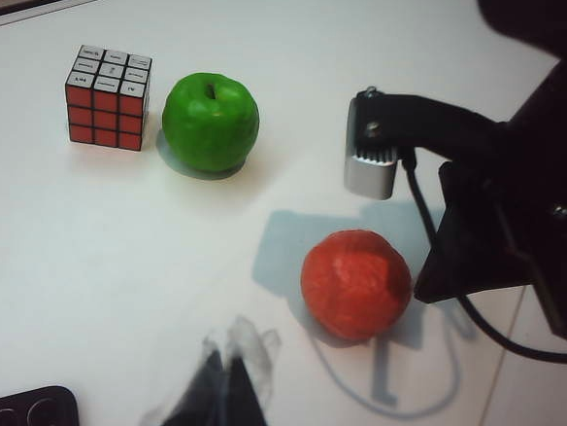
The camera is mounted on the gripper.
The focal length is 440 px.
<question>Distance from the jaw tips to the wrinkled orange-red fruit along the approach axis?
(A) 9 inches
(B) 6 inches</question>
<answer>(B)</answer>
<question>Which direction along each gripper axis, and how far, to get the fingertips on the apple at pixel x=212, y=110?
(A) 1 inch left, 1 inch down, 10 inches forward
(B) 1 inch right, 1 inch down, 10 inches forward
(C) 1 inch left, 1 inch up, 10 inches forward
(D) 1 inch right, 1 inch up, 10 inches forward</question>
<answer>(A)</answer>
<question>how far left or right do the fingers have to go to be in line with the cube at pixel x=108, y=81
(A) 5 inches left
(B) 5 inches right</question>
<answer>(A)</answer>
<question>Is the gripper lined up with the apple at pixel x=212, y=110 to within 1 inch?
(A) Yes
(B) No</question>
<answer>(B)</answer>
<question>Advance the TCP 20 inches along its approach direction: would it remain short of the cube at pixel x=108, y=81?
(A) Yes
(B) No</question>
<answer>(B)</answer>
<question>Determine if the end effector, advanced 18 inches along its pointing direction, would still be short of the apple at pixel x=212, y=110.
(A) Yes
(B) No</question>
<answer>(B)</answer>
